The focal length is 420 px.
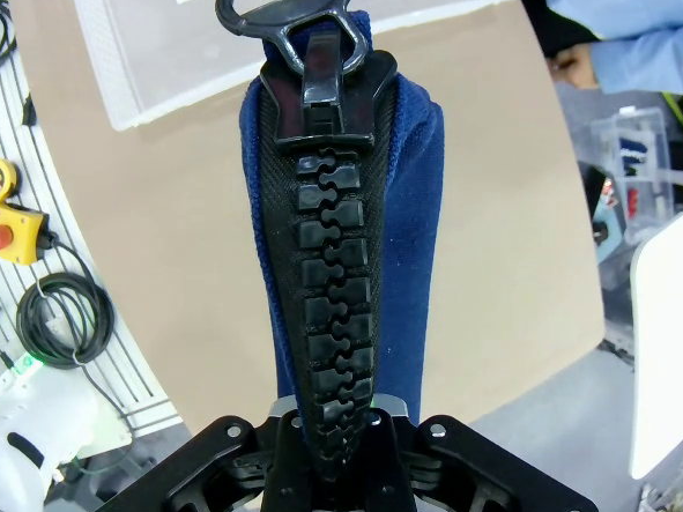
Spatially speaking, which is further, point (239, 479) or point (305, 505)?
point (239, 479)

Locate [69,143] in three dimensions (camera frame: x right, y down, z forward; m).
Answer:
(-0.299, -0.124, 0.384)

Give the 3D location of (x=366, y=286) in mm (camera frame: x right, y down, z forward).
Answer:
(5, 6, 80)

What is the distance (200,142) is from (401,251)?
1.119 feet

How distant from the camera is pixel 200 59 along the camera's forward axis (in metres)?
0.39

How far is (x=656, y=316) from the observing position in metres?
0.58

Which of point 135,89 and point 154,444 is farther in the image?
point 154,444

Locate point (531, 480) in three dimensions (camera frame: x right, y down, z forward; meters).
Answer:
(0.043, 0.050, 0.079)

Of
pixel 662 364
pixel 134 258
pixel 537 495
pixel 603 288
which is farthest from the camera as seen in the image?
pixel 603 288

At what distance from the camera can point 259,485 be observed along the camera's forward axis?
0.10 meters

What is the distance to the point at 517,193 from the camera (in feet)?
1.58

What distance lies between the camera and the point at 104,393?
566 millimetres

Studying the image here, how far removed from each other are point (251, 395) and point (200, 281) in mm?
153

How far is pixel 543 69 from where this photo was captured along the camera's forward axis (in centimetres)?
45.4

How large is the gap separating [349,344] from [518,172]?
465mm

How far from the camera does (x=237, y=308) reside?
454 millimetres

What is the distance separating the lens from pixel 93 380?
0.55 meters

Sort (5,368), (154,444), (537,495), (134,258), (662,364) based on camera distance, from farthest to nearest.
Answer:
(154,444), (662,364), (5,368), (134,258), (537,495)

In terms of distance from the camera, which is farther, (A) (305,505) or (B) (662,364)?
(B) (662,364)

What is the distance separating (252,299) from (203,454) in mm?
371

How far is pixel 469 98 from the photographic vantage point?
44.8 centimetres

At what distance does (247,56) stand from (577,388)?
203.8 cm

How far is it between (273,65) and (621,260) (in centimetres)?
198.4
